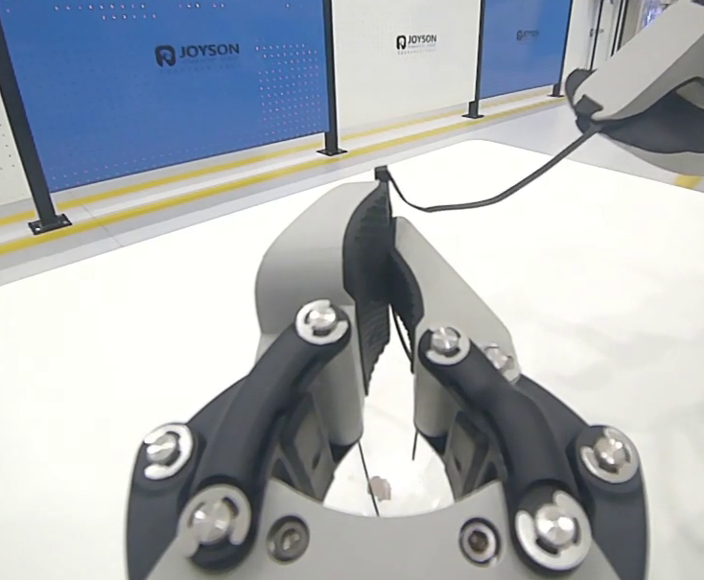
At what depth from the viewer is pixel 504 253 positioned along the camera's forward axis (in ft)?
1.36

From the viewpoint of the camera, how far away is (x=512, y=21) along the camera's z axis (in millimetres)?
3303

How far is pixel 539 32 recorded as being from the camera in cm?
351.5

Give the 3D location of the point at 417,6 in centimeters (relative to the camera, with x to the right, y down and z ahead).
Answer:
(42.2, -183.9, 272.1)

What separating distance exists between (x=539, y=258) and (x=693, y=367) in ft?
0.50

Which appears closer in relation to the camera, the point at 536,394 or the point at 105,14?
the point at 536,394

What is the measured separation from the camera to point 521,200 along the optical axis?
1.671ft

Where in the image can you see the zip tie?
(484, 203)

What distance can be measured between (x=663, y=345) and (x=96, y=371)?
14.87 inches

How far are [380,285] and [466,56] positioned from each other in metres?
3.60

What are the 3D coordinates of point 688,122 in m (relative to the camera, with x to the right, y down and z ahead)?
(0.111, -0.054, 0.137)

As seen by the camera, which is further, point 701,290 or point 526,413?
point 701,290

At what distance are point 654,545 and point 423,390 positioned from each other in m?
0.19

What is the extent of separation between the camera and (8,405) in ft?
0.94

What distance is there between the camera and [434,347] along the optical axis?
0.09m

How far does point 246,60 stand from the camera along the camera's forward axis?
219.3cm

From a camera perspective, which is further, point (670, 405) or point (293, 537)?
point (670, 405)

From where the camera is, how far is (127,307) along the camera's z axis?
0.38 m
